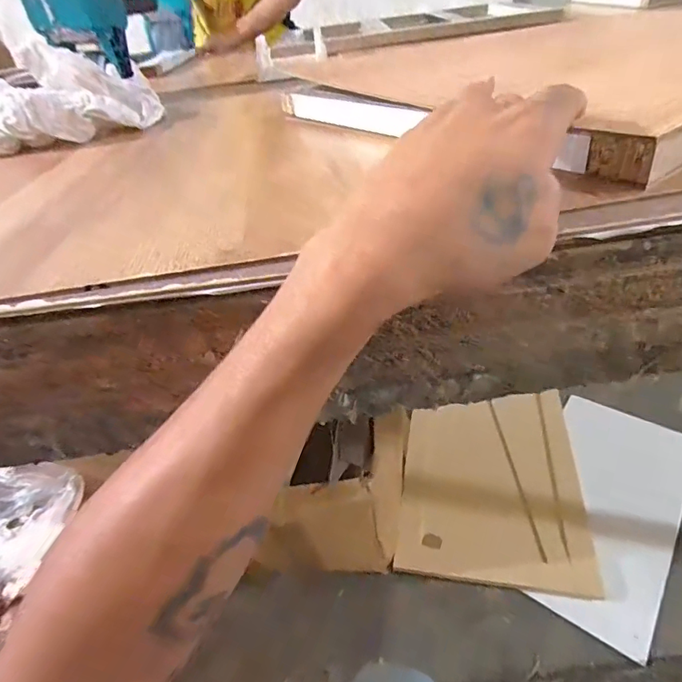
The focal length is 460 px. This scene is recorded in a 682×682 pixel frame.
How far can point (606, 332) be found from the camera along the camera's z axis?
0.238 metres

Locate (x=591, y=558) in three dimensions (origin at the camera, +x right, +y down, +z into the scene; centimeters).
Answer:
(48.3, 41.6, 88.6)

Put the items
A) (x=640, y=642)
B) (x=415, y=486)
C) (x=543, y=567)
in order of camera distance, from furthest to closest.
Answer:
(x=415, y=486) → (x=543, y=567) → (x=640, y=642)

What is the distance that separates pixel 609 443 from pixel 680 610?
2.119 ft

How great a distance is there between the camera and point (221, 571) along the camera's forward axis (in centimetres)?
20.4

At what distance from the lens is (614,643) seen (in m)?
0.776

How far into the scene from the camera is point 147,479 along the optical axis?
0.195 meters

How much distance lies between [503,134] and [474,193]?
0.031m

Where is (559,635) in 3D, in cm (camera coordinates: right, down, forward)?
(37.6, 50.6, 79.9)

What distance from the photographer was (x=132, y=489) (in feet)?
0.645

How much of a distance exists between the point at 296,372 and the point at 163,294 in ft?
0.280

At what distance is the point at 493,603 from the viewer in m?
0.857

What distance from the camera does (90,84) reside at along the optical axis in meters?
0.525

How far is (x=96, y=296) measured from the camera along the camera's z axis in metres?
0.218

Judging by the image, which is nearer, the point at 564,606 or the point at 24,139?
the point at 24,139

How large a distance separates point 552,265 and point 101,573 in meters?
0.235

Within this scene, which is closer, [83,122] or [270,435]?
[270,435]

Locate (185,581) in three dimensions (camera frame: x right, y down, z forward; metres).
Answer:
(-0.062, 0.096, 0.190)

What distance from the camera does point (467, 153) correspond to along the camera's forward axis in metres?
0.174

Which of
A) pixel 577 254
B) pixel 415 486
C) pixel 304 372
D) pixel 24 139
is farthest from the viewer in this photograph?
pixel 415 486

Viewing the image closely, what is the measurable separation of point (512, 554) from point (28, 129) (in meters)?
1.010

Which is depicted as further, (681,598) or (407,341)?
(681,598)

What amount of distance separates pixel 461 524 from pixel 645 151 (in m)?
0.897
